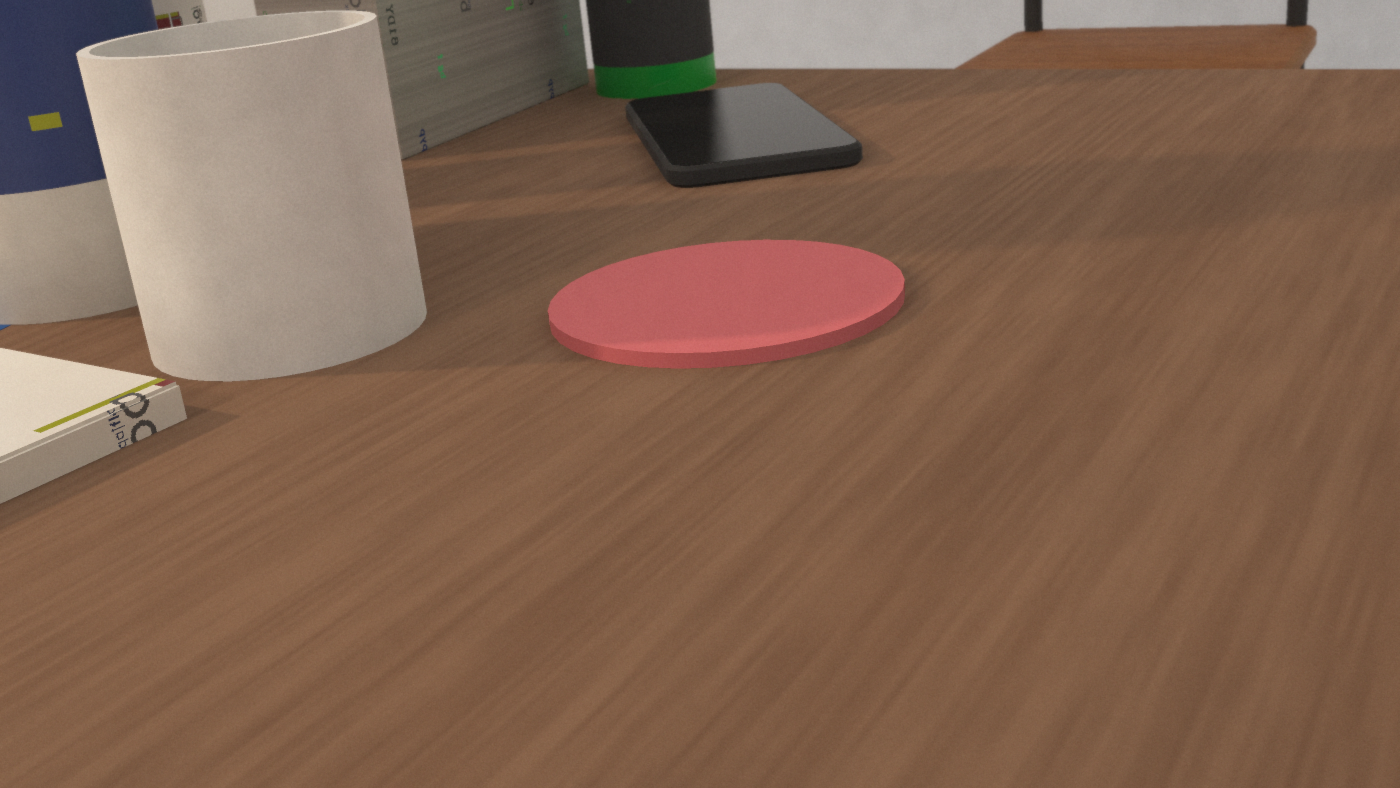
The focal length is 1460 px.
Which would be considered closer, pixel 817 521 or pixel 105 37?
pixel 817 521

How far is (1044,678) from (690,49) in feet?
1.74

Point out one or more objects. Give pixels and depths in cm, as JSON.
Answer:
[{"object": "coaster", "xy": [726, 303], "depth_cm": 38.7}]

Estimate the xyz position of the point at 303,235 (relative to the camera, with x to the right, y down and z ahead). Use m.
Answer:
(-0.100, -0.040, 0.368)

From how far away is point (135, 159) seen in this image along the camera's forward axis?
1.184ft

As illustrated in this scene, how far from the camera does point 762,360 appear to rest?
1.162 feet

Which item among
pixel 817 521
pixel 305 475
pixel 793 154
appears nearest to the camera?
pixel 817 521

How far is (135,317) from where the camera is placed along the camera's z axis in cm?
44.0

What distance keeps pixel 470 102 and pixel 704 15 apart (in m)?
0.13

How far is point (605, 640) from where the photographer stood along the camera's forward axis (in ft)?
0.79

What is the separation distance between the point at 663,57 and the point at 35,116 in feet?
1.11

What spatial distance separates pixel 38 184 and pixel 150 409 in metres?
0.12

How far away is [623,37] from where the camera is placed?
69.8 cm

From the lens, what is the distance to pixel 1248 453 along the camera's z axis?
0.28 meters

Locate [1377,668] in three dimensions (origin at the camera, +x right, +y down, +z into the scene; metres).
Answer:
(0.099, 0.040, 0.213)

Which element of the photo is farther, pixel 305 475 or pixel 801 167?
pixel 801 167

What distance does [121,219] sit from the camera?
1.238 ft

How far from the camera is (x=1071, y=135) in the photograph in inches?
21.61
